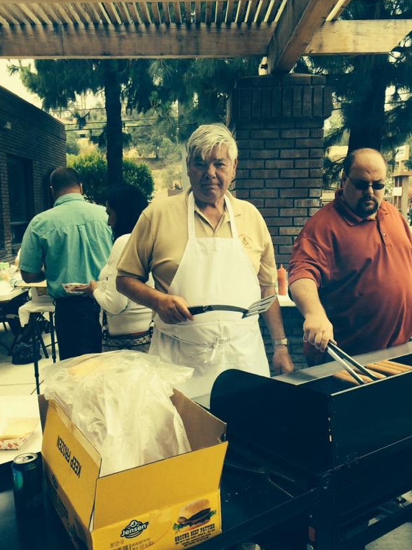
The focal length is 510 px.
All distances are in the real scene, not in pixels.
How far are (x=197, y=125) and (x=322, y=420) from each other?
9029 mm

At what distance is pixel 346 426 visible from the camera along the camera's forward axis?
51.3 inches

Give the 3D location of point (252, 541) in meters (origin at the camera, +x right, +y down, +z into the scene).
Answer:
(0.14, 0.80, 1.54)

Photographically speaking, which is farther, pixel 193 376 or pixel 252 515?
pixel 193 376

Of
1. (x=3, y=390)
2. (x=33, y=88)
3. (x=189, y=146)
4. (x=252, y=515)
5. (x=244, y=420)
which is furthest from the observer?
(x=33, y=88)

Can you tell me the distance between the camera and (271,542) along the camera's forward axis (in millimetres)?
1449

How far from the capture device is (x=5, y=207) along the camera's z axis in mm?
12023

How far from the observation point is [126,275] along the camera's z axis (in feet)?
7.29

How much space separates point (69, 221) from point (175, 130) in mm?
8839

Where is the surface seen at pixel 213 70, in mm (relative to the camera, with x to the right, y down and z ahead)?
(99, -2689, 6730)

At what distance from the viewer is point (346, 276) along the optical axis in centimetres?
236

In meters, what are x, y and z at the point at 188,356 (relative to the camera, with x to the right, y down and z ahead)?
(-0.08, 0.34, 2.14)

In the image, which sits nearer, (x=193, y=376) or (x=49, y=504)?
(x=49, y=504)

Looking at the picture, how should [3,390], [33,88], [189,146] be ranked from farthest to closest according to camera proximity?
1. [33,88]
2. [3,390]
3. [189,146]

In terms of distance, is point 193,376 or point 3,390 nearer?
point 193,376

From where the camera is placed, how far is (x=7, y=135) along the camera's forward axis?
12.3 m

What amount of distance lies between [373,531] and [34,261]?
2951 millimetres

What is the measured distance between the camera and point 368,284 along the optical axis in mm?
2330

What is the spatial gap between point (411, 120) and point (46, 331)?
243 inches

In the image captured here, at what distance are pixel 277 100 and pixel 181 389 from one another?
3160mm

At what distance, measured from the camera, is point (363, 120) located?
7.35m

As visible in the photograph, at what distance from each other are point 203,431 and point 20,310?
400 cm

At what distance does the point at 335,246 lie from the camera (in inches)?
93.6
